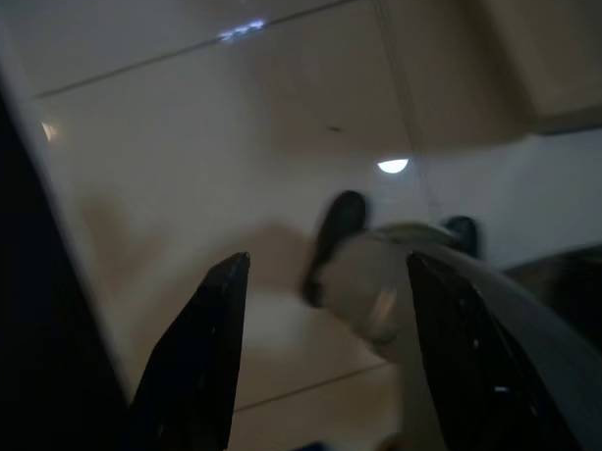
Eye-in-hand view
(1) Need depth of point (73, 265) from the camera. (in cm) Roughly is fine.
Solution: 63 centimetres.
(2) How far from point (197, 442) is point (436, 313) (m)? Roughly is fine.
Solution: 0.06 metres.
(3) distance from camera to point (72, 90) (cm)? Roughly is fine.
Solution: 61 centimetres.
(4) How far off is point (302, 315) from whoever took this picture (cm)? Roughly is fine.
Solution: 65 centimetres.
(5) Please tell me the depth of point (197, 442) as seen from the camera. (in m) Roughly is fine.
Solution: 0.07 metres.
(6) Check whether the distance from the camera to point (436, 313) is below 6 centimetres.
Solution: No.
